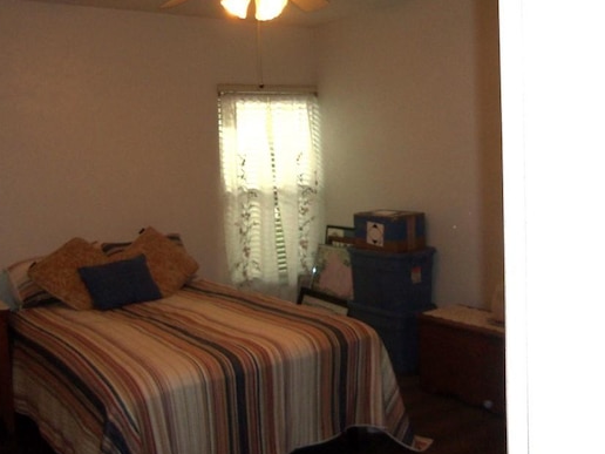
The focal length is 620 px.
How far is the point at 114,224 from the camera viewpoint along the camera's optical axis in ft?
13.5

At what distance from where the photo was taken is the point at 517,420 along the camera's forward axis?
618 mm

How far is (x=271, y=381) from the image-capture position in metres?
2.64

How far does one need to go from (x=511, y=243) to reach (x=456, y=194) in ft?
11.5

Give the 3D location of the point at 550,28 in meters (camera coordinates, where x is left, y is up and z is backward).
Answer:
(-0.22, 0.18, -0.55)

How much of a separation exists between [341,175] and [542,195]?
4.33 metres

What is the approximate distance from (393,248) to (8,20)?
2.76 meters

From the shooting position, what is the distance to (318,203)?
5039 millimetres

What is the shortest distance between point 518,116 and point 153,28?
158 inches

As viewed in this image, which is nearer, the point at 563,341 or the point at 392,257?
the point at 563,341

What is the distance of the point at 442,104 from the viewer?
404cm

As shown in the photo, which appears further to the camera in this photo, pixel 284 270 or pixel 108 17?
pixel 284 270

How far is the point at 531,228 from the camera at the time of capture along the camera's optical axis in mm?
579

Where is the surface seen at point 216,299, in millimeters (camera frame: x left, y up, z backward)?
(498, -418, -3569)

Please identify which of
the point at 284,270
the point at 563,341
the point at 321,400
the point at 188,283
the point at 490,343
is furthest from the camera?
the point at 284,270

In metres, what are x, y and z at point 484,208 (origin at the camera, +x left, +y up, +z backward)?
(-1.12, 0.12, -3.84)

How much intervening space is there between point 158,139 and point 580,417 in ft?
13.0

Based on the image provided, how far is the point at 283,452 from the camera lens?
8.79 feet

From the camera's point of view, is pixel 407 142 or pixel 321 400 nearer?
pixel 321 400

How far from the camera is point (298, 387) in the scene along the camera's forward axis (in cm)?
272

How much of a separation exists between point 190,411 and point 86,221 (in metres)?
2.00

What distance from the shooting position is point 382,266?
4.06 meters

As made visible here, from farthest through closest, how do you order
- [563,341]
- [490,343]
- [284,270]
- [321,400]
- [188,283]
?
[284,270] > [188,283] > [490,343] > [321,400] > [563,341]
